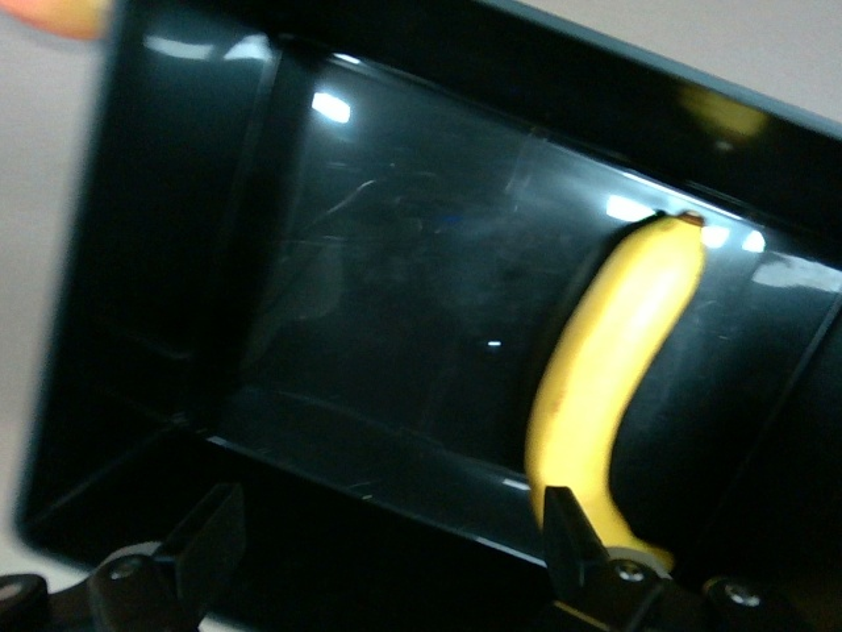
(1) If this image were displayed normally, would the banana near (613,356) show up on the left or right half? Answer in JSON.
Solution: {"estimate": "right"}
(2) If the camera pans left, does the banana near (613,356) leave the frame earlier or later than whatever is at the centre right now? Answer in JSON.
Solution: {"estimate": "earlier"}
